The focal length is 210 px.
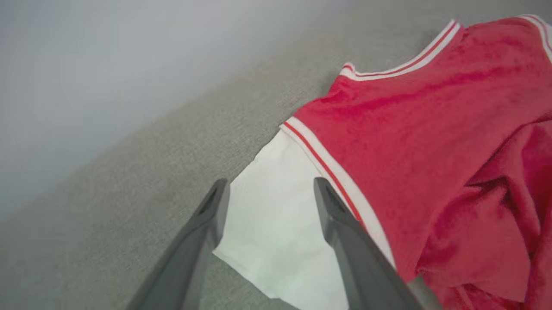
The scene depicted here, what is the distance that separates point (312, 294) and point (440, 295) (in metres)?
0.098

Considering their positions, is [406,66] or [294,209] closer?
[294,209]

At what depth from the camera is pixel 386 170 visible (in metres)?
0.198

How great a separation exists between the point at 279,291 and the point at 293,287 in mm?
13

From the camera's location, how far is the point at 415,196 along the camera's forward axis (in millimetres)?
183

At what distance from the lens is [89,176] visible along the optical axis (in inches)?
8.60

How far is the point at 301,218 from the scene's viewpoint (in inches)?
7.57

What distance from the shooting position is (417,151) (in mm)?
203

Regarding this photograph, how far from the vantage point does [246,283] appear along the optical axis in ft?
0.577

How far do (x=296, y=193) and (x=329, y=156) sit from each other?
50 mm

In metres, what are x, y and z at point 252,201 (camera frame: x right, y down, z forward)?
(-0.021, 0.049, 0.199)

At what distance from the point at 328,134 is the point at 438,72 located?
0.164 meters

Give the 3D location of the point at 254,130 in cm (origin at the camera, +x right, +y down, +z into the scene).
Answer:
(-2.2, -2.0, 22.9)

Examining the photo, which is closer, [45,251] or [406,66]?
[45,251]

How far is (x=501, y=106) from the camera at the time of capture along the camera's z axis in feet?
0.698

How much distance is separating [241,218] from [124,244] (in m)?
0.111

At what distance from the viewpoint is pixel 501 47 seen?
264 millimetres

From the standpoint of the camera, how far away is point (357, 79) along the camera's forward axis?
25.1 cm

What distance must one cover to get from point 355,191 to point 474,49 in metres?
0.272

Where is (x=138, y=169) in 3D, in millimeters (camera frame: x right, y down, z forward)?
(-142, 21, 218)
